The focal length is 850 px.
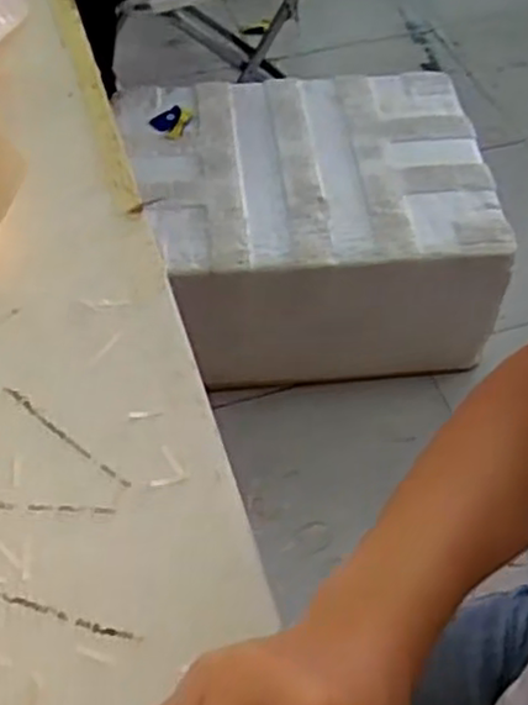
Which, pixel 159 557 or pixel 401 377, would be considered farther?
pixel 401 377

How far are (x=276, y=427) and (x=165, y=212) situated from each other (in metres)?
0.381

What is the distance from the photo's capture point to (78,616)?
0.422 m

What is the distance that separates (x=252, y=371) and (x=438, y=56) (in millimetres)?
1041

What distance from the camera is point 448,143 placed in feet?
4.354

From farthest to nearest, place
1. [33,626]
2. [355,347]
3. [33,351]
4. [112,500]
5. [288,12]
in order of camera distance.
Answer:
[288,12]
[355,347]
[33,351]
[112,500]
[33,626]

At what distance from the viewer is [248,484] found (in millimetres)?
1274

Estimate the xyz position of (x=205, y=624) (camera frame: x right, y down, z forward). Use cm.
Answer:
(-2.9, 13.1, 42.0)

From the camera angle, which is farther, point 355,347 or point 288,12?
point 288,12

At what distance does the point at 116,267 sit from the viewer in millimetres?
563

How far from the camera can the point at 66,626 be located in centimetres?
41.8

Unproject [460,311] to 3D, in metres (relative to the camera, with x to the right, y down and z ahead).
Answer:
(0.298, -0.062, 1.288)

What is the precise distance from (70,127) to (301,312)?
664 millimetres

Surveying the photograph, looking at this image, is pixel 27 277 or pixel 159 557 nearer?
pixel 159 557

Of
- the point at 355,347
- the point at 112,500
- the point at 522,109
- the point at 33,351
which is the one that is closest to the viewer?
the point at 112,500

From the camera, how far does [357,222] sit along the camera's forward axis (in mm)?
1214

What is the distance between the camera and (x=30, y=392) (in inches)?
19.78

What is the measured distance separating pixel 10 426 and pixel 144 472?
0.085 m

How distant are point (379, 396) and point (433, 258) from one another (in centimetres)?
27.6

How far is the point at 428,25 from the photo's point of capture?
79.21 inches

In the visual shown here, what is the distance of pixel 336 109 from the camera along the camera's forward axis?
1375 millimetres

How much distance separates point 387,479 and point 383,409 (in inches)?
4.99

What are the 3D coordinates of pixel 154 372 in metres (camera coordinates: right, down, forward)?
(-0.066, 0.012, 0.511)
